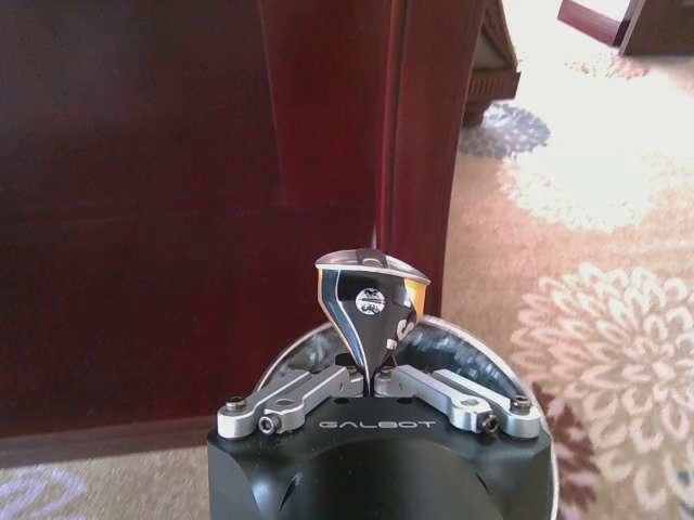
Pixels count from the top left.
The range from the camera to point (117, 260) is 74 centimetres.
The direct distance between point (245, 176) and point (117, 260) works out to 27 centimetres.
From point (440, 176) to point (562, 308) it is 48 centimetres.
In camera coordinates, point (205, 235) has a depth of 78 centimetres.
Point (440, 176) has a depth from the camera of 40 centimetres.
